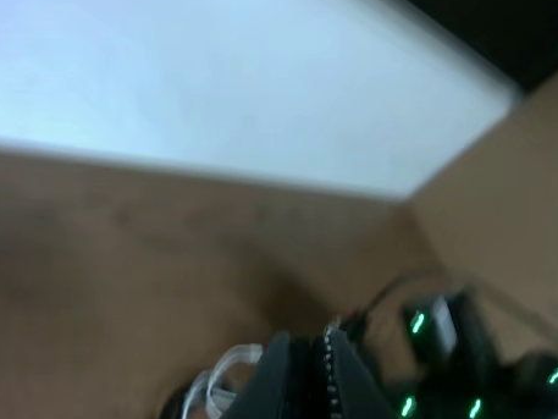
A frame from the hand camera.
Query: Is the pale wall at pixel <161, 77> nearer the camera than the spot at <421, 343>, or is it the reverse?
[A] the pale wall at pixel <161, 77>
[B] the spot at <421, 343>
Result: B
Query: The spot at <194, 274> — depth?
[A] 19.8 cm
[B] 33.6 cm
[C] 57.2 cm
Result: C
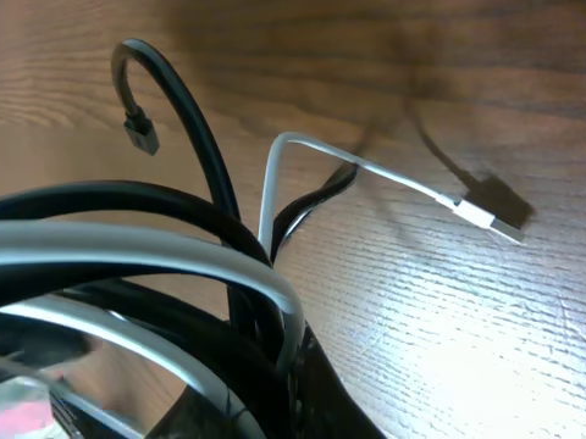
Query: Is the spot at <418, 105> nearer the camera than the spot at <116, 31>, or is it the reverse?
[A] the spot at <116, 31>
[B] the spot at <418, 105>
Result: B
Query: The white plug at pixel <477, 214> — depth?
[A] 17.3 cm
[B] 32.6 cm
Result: A
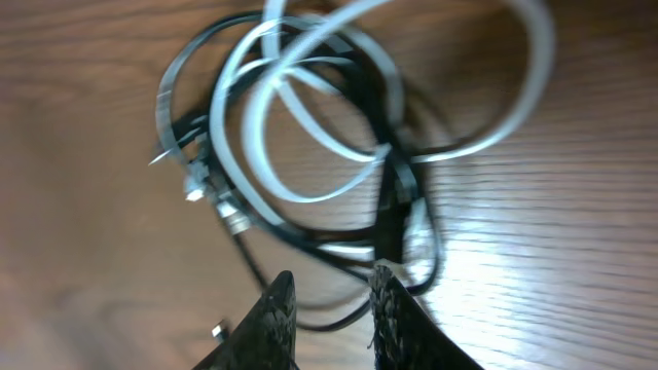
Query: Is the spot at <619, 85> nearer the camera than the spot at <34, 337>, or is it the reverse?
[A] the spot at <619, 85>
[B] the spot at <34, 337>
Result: A
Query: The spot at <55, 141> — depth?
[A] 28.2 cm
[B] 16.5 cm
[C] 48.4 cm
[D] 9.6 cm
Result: A
